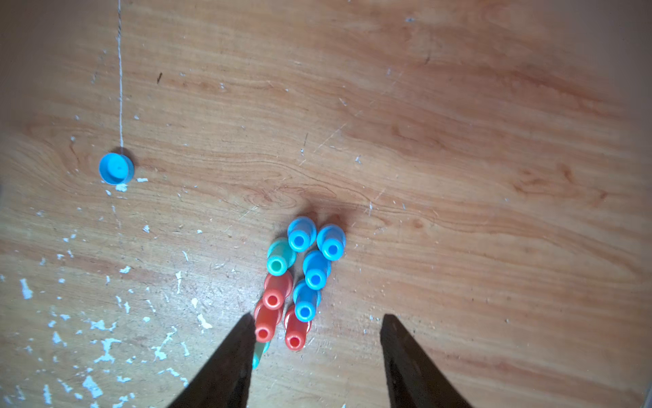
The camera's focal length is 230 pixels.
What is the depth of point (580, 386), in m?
0.23
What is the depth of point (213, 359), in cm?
7.1
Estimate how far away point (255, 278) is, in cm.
22.1
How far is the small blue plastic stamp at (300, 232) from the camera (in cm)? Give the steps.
Real span ≈ 2.6 cm
Edge pixels: (290, 223), (312, 244)
Span in pixels = √((312 - 290)² + (244 - 223)²) = 30 px
Distance = focal length · real span / span in pixels = 230 · 2.6 / 30 = 19.9 cm
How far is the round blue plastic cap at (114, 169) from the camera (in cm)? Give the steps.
Real span ≈ 3.3 cm
Edge pixels: (98, 169), (133, 169)
Span in pixels = 133 - 98 = 35 px
Distance = focal length · real span / span in pixels = 230 · 3.3 / 35 = 21.7 cm
